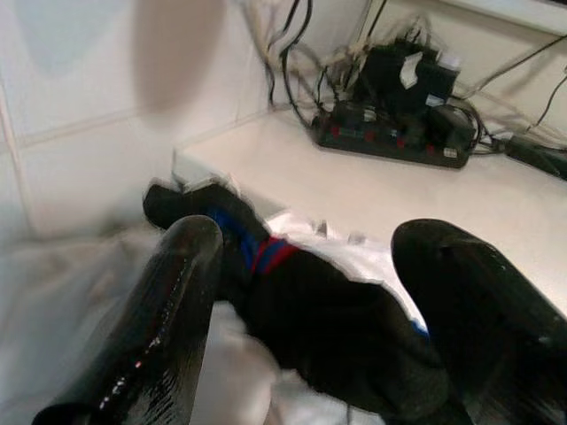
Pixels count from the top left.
I want to know how far the power strip at (x=389, y=141) is from the camera. Answer in a sentence.
=> From the viewpoint of this photo, the power strip at (x=389, y=141) is 500 millimeters away.
Verify: the point at (x=297, y=183) has smaller depth from the camera than the point at (x=18, y=37). Yes or no?
=> No
Say how far the point at (x=469, y=318) is from the point at (x=132, y=25). Answer in a sentence.
=> As the crow flies, the point at (x=469, y=318) to the point at (x=132, y=25) is 272 millimeters.
Any idea how far the power strip at (x=389, y=141) is from the point at (x=18, y=37)? Answer in a sentence.
=> The power strip at (x=389, y=141) and the point at (x=18, y=37) are 421 millimeters apart.
Which one is closer up, the point at (x=469, y=318) or the point at (x=132, y=25)? Answer in a sentence.
=> Of the point at (x=132, y=25) and the point at (x=469, y=318), the one nearer the lens is the point at (x=469, y=318).
